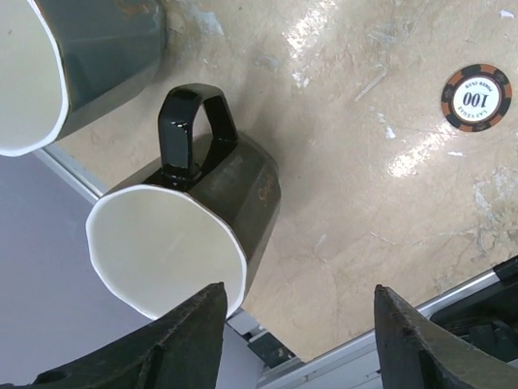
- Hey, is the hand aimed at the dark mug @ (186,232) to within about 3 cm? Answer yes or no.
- No
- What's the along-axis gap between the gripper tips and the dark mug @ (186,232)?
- I'd say 6 cm.
